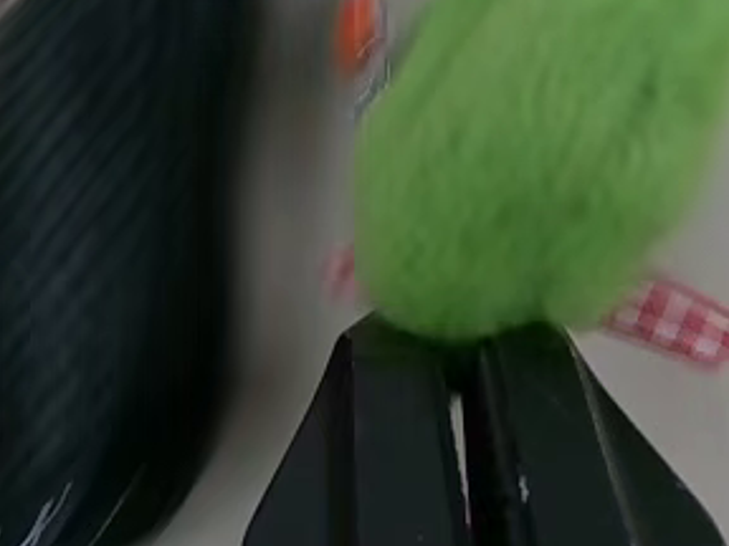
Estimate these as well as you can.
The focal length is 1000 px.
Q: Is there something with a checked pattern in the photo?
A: Yes, there is a checked piece at the right side of the photo.
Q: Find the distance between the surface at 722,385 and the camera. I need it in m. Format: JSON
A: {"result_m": 0.128}
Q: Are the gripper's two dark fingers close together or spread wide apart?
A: Close together
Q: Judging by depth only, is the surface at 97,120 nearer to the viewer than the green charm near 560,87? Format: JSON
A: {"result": false}
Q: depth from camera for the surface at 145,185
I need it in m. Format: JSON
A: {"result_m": 0.140}
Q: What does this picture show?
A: A blurry close-up shows a fuzzy green object at the tips of a dark gripper, with a large dark shape on the left and a red-and-white checked piece on a pale surface.
